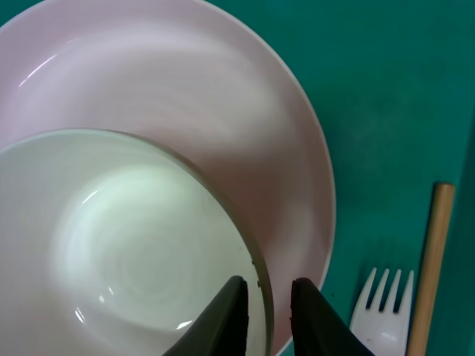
Prompt: Relative to the hand, does the white fork near (377,326) fall on the left or right? Reply in plain English.
Response: To reach the white fork near (377,326), the hand has to go right.

Prompt: vertical distance from gripper axis to the white fork near (377,326) (tool frame), in millimetres? Reply in plain English.
Response: To line the gripper up with the white fork near (377,326) in its own frame, it must move 47mm down.

Prompt: how far till the fingertips are even with the small white bowl near (103,246)
I need it in millimetres. Reply in plain English.
Response: In the pointing direction, the distance still to close between the jaws and the small white bowl near (103,246) is 48mm.

